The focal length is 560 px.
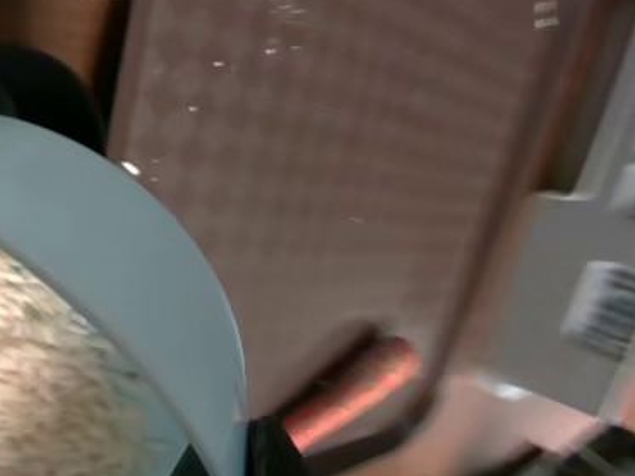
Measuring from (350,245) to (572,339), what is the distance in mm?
219

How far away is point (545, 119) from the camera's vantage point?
0.41m

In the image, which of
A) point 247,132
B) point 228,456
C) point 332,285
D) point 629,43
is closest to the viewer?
point 228,456

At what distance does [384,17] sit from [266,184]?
0.10 m

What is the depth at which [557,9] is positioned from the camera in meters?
0.38

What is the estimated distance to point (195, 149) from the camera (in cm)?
21.1

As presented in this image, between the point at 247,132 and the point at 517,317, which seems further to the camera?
the point at 517,317

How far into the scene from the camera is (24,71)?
0.15m

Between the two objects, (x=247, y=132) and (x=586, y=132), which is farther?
(x=586, y=132)

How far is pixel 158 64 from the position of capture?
188 mm

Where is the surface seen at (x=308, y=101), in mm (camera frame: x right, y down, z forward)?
(-5, -60, 247)

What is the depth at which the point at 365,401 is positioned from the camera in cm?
32.1

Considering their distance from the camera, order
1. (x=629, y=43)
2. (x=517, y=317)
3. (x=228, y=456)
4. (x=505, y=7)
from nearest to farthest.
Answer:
(x=228, y=456), (x=505, y=7), (x=629, y=43), (x=517, y=317)

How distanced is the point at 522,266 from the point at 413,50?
22.4 cm

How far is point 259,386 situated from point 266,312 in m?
0.04

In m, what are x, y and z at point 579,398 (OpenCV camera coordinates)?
(0.185, 0.115, 0.428)

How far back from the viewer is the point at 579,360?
42.7 cm

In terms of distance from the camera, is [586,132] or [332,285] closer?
[332,285]

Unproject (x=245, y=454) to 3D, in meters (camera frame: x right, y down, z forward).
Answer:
(-0.011, 0.031, 0.079)

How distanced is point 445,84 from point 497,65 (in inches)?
1.99

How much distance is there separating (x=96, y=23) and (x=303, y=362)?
20.6 cm

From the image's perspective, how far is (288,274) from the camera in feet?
0.90

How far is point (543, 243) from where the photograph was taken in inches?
17.20
